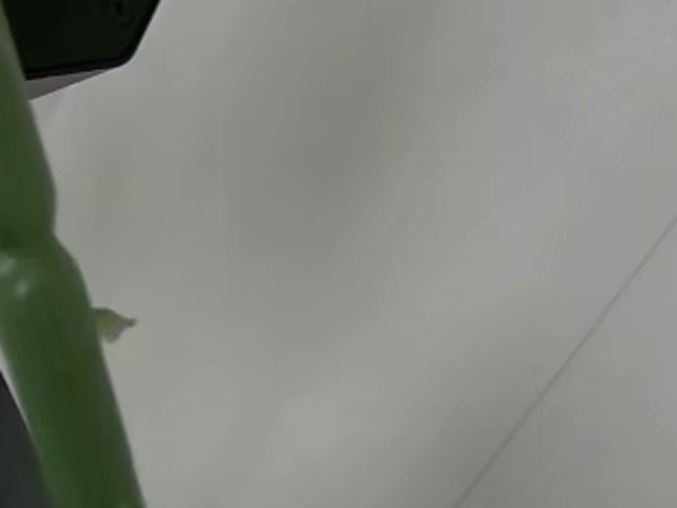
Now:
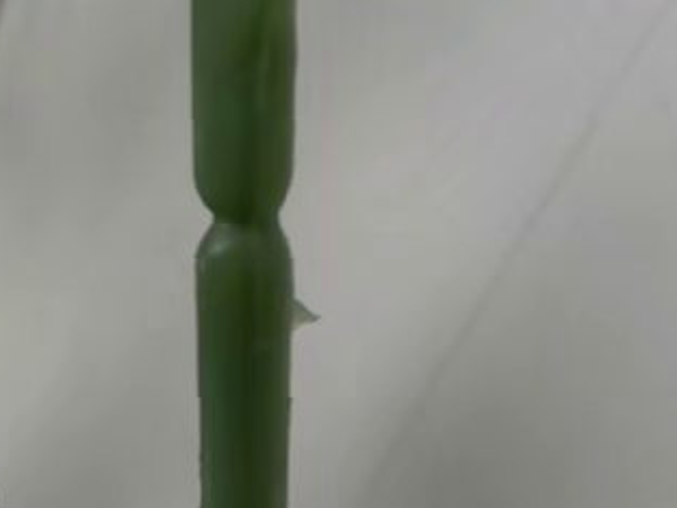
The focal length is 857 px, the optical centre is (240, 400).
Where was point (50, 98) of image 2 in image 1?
[144, 80]
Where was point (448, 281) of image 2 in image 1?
[567, 292]
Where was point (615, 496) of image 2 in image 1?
out of view
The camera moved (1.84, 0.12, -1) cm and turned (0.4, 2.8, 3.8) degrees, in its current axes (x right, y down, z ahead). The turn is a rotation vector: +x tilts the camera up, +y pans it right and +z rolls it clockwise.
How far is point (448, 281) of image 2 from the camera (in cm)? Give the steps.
Match in image 1: (567, 292)
Lens distortion: small
Corrected for the turn = (567, 292) rotated by (-0.4, -2.8, -3.8) degrees = (512, 280)
Shift in x = 512 − 448 = 64 px
Pixels from centre = 512 − 240 = 272 px
Depth = (focal length × move right − pixels from centre × move ahead) ÷ shift = (857 × 1.84 − 272 × (-1)) ÷ 64 = (1576.88 − (-272)) ÷ 64 = 1848.88 ÷ 64 = 28.9 cm
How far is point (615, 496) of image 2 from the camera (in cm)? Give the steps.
Match in image 1: out of view, so can't triangulate
Depth by eye ≈ 24.1 cm
